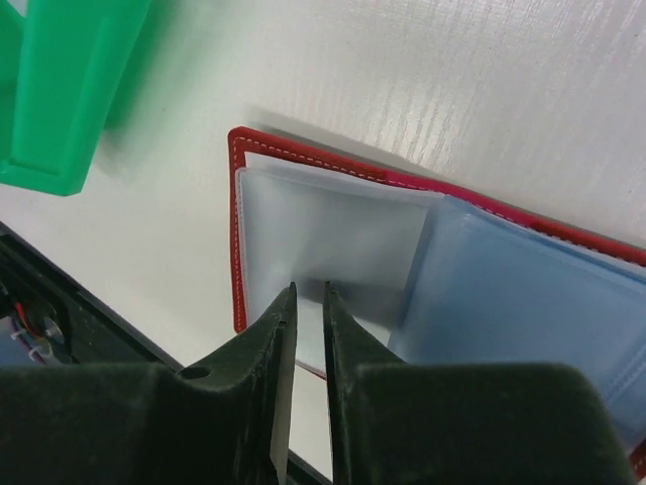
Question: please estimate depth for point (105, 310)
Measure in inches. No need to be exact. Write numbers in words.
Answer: Twelve inches

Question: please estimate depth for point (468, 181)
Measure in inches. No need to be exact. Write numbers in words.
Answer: Four inches

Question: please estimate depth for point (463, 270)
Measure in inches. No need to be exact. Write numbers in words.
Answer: Five inches

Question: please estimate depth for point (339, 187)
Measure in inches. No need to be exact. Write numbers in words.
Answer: Five inches

